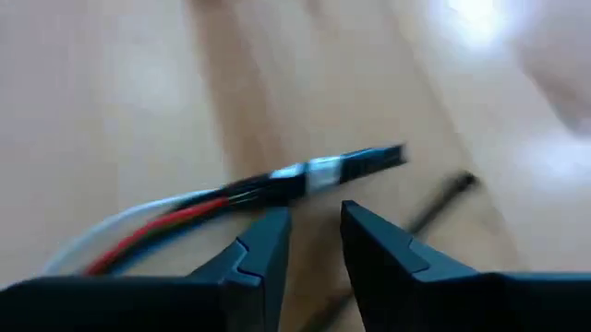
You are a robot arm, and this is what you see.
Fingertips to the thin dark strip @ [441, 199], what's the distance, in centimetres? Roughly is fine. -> 4
